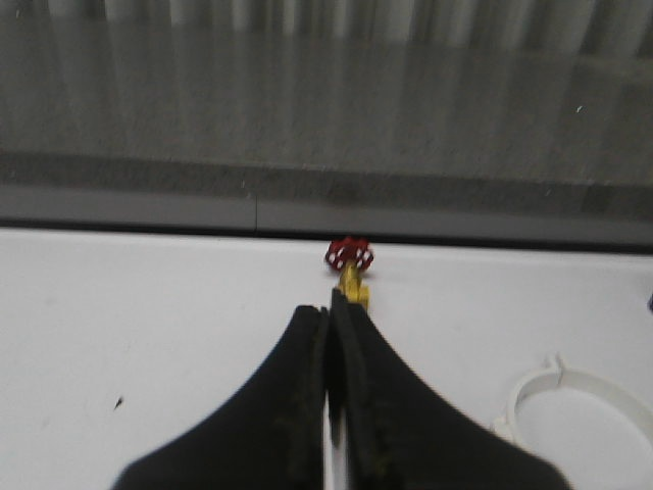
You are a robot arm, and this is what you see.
pixel (242, 375) camera distance: 42.1 cm
pixel (183, 257)-pixel (580, 423) closer to camera: Pixel (580, 423)
depth reading for pixel (611, 271): 58.0 cm
measured depth of pixel (60, 287): 50.1 cm
pixel (8, 252) camera range: 54.4 cm
viewer distance to pixel (553, 167): 56.8 cm
